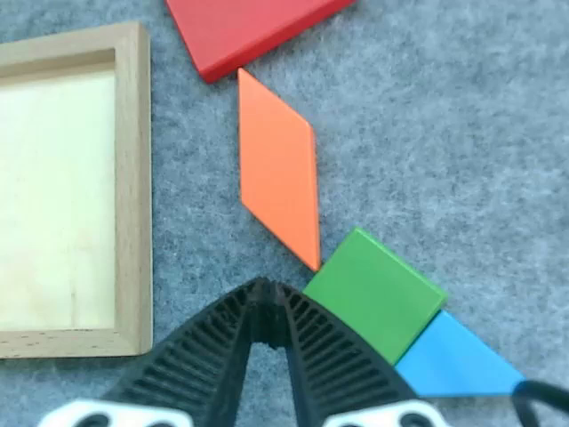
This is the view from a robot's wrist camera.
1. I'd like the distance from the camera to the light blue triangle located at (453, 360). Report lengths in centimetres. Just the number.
11.7
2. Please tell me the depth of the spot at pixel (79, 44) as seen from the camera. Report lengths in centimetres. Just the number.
15.6
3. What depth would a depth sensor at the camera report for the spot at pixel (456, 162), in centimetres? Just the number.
13.4
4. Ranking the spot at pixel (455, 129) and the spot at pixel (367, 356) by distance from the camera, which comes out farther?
spot at pixel (455, 129)
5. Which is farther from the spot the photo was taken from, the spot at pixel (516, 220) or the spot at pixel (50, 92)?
spot at pixel (50, 92)
